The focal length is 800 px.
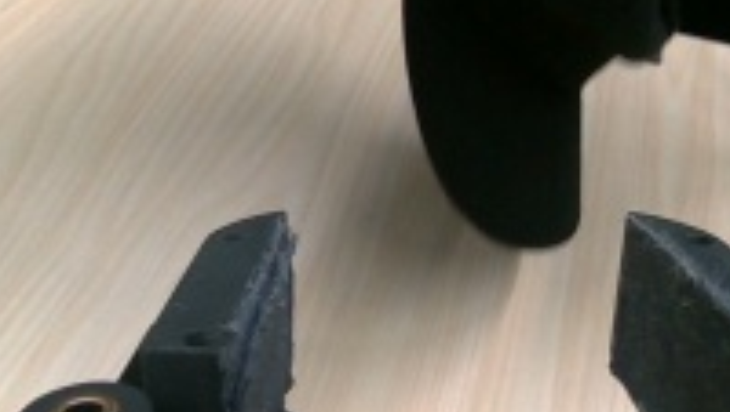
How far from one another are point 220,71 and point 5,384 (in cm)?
20.0

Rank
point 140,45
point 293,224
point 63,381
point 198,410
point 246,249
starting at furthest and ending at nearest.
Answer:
point 140,45 → point 293,224 → point 63,381 → point 246,249 → point 198,410

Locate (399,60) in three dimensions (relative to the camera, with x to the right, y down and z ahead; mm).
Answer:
(19, -79, 435)

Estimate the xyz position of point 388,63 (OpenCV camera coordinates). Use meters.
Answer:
(0.013, -0.077, 0.432)

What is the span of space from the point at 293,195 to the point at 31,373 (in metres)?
0.131

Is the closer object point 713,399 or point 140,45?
point 713,399

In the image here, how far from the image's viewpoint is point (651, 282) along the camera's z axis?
0.096m

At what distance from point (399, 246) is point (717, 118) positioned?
0.664 feet

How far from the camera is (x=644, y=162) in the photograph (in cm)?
38.9

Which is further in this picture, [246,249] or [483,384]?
[483,384]

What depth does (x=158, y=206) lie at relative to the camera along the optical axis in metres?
0.344

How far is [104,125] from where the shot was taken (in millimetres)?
379

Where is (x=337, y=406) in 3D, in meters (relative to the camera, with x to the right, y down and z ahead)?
(-0.009, 0.071, 0.280)

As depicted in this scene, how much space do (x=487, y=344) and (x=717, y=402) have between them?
0.227m

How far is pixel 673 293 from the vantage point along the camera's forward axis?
3.55 inches

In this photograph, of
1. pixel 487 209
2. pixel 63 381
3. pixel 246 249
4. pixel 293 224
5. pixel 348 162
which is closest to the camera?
pixel 246 249

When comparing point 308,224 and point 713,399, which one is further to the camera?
point 308,224

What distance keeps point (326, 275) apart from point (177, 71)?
6.18 inches

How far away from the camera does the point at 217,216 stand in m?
0.342

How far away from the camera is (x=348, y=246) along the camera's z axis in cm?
33.6

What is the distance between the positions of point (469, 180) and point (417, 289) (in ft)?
0.269

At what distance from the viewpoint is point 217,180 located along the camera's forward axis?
1.174 feet

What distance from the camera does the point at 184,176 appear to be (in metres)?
0.358
